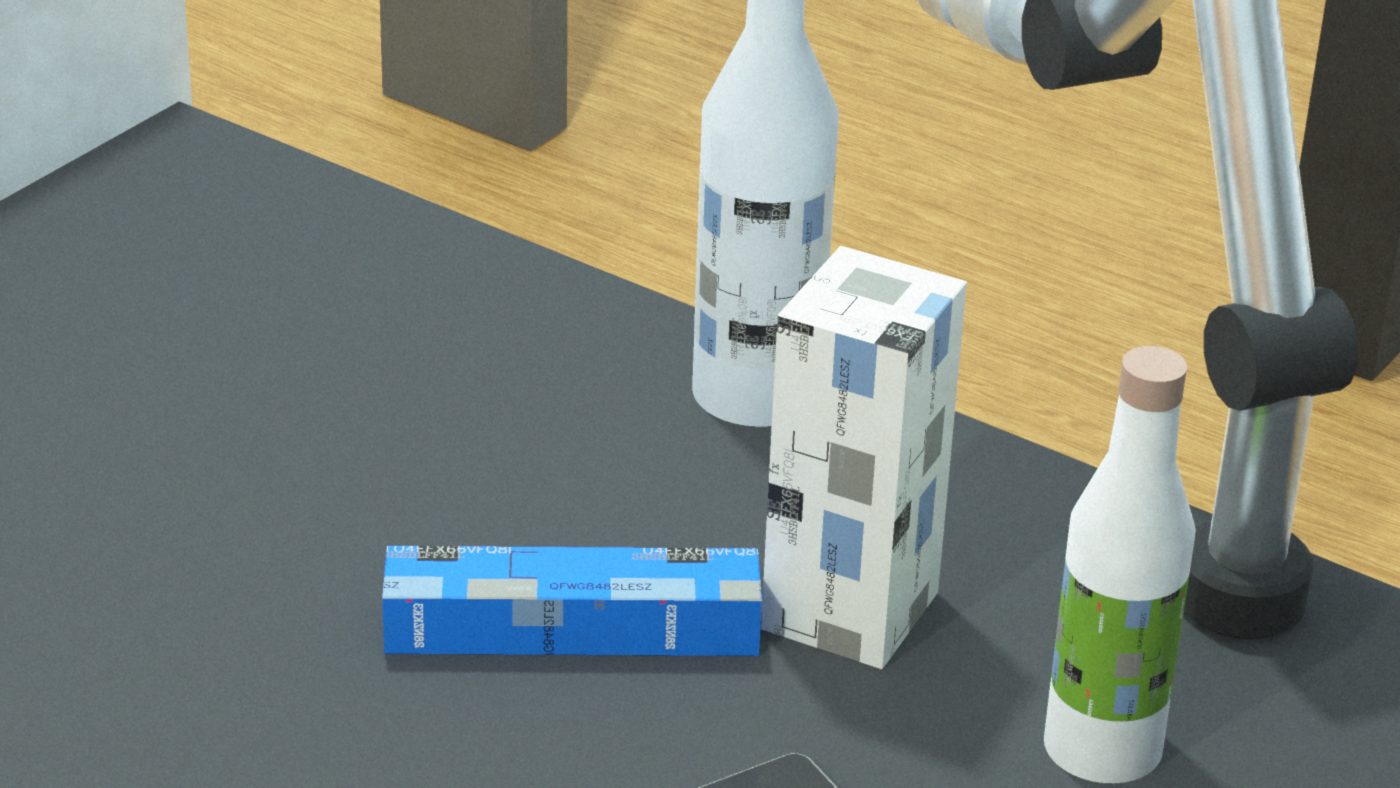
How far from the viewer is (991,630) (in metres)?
1.650

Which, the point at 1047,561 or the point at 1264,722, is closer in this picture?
the point at 1264,722

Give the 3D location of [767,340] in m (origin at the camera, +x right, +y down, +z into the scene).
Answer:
(0.038, -0.030, 1.768)

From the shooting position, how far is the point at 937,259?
323.6 centimetres

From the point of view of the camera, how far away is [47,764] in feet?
5.049

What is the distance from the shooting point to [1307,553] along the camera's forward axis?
165.8 centimetres

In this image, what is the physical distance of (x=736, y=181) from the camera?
1715 millimetres

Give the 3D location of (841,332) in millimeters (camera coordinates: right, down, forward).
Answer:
(69, -30, 1522)

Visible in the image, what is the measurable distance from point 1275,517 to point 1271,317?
120 mm

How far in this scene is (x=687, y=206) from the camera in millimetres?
3310

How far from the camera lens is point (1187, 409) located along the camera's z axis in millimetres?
3020

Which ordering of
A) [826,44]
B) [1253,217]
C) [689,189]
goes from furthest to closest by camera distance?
[826,44], [689,189], [1253,217]

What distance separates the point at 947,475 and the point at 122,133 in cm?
70.2

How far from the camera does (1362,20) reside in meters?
2.888

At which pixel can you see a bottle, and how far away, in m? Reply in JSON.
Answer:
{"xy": [1124, 586], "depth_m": 1.483}

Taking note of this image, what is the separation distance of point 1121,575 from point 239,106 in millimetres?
2142

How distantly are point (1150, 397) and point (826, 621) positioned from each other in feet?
0.845

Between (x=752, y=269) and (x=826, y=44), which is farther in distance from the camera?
(x=826, y=44)
